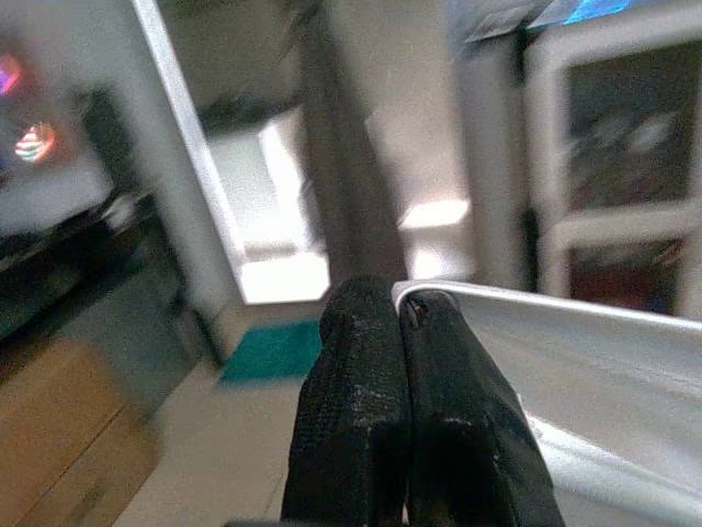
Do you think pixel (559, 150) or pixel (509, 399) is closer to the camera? It looks like pixel (509, 399) is nearer.
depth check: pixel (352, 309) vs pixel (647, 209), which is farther Pixel (647, 209) is more distant.
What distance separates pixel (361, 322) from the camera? Close to 74 millimeters.
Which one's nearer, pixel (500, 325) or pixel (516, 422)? Pixel (516, 422) is closer to the camera.
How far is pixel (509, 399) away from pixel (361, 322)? ~25 millimeters
